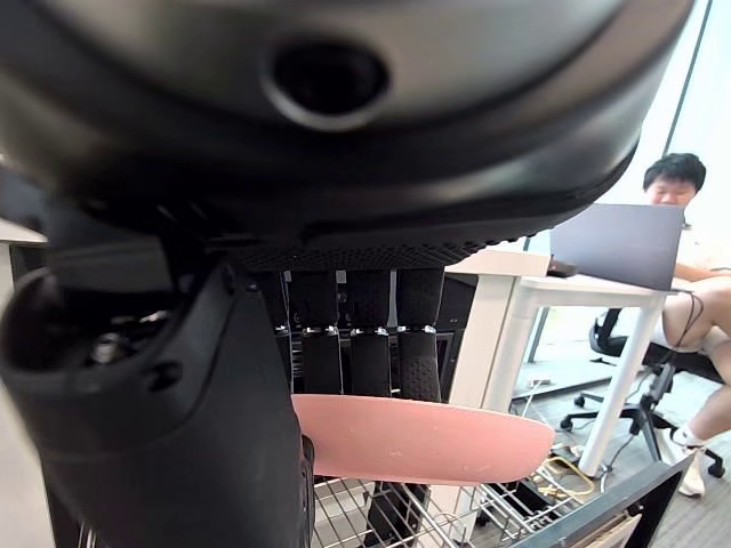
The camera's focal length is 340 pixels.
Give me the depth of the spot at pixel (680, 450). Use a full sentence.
In camera coordinates, the spot at pixel (680, 450) has a depth of 120.9 cm.
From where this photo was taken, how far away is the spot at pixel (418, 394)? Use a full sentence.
From the lens, the spot at pixel (418, 394) is about 12.8 cm away.
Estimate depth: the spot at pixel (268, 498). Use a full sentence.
The spot at pixel (268, 498) has a depth from the camera of 6.4 cm.
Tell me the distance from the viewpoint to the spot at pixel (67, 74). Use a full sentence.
Looking through the camera, the spot at pixel (67, 74) is about 4.1 cm away.
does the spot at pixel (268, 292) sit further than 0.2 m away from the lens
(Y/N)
N.
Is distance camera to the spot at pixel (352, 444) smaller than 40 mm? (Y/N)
N.
